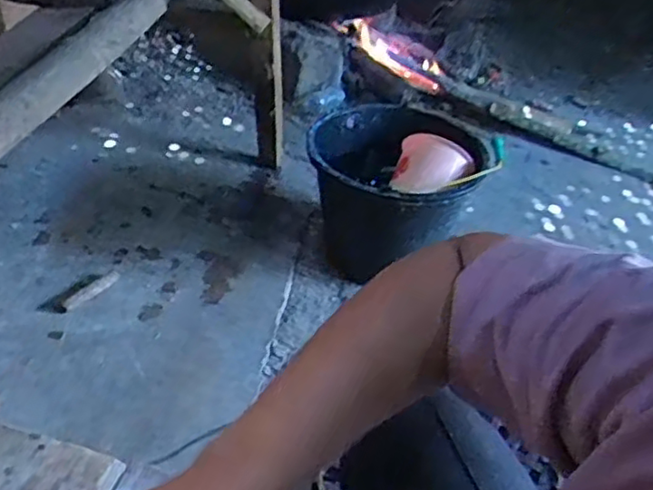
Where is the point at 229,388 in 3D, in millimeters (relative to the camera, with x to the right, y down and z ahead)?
(-158, 233, 1089)

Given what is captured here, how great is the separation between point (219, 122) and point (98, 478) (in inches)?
49.62

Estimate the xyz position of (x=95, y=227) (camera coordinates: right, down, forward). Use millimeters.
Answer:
(-457, -35, 1331)

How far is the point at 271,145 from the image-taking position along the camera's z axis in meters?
1.56

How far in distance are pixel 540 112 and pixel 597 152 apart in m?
0.23

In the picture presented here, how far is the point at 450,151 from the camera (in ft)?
3.87

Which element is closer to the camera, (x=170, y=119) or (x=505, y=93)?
(x=170, y=119)

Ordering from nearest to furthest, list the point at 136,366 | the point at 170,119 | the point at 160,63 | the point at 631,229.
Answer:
the point at 136,366
the point at 631,229
the point at 170,119
the point at 160,63

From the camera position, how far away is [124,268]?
4.096 feet

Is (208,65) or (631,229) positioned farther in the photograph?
(208,65)

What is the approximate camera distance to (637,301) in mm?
292

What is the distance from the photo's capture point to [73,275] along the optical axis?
1.22 m

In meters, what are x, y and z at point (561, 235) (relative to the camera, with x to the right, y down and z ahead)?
(0.525, -0.021, 1.500)

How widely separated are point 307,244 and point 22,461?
2.762ft

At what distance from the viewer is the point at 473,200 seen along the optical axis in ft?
4.91

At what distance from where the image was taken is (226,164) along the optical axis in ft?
5.04

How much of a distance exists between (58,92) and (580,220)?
113.0 cm

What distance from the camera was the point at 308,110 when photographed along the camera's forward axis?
1.79 m

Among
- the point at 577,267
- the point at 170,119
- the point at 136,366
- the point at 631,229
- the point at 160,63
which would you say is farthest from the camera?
the point at 160,63

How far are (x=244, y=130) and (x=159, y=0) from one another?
16.51 inches

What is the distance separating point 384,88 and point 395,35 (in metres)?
0.23

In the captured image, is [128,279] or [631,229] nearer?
[128,279]

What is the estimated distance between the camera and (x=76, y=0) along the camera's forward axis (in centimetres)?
133.9
